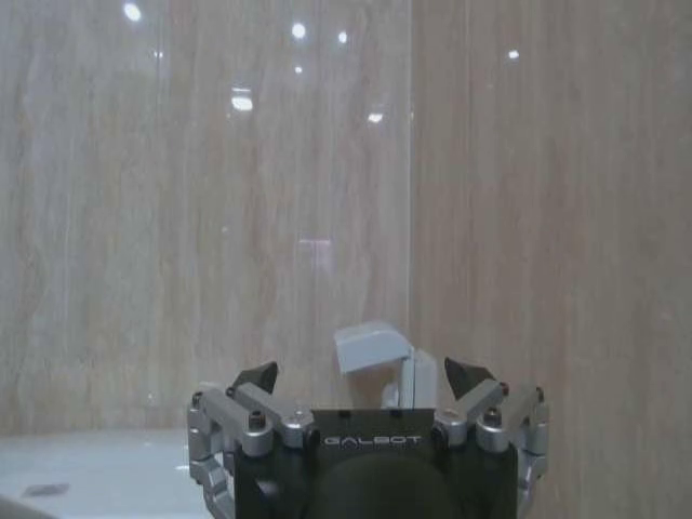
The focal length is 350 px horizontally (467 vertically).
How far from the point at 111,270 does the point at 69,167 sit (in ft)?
0.51

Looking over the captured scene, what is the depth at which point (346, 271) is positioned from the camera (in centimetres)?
59.6

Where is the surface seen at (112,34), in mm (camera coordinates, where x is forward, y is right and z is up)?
(607, -418, 311)

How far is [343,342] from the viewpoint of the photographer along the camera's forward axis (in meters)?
0.50

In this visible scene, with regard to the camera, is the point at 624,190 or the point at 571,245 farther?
the point at 571,245

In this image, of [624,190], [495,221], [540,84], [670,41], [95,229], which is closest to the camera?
[670,41]

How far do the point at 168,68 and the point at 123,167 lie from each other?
152 millimetres

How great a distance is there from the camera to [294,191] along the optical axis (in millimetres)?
605

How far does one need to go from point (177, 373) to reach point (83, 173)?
0.995ft

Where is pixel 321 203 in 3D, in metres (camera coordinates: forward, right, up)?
(0.607, -0.048, 0.083)

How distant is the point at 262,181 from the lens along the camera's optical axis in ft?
1.98

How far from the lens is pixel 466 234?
1.508 ft

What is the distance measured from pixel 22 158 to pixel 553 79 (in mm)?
772

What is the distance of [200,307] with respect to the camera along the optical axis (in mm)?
571

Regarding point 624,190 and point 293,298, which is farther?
point 293,298

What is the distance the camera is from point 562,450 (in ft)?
0.92

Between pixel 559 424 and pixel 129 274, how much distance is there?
614 millimetres

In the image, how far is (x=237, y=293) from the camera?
0.58 meters

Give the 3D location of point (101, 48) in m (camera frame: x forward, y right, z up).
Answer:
(0.603, -0.436, 0.290)

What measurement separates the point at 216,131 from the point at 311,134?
16.6 centimetres

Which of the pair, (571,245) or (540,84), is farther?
(540,84)

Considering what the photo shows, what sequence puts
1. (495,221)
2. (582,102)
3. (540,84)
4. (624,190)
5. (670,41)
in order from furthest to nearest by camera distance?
(495,221) → (540,84) → (582,102) → (624,190) → (670,41)

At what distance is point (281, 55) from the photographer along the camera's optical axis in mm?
632
